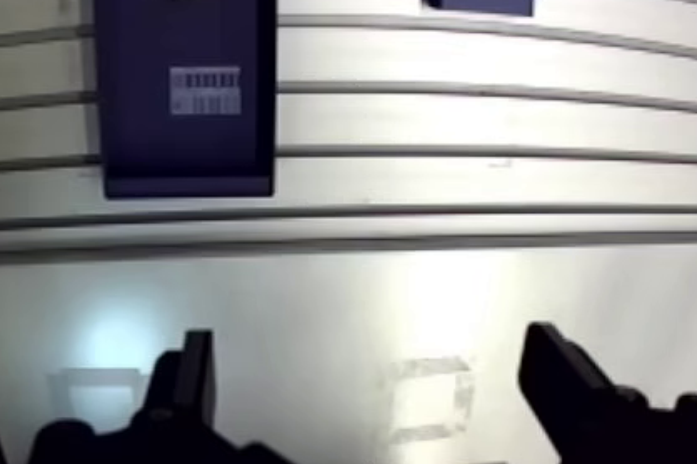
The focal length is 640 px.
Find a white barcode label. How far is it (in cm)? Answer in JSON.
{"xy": [205, 95], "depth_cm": 45.5}
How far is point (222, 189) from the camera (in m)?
0.464
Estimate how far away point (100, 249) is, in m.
0.511
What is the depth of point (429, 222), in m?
0.514
